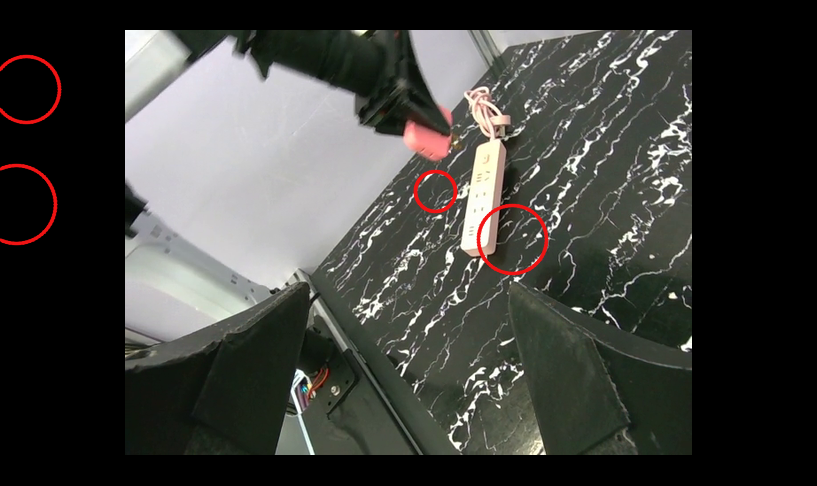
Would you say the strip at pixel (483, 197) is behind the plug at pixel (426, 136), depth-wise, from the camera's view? yes
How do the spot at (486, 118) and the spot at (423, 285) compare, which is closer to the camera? The spot at (423, 285) is nearer.
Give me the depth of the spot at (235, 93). Close to 65.1cm.
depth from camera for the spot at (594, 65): The depth is 60.1cm.
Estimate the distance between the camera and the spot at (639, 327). About 33.1cm from the camera.
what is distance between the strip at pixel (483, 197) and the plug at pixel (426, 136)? Estimated: 17.1cm.
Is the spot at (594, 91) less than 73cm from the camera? yes
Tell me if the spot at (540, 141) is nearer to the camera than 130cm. yes
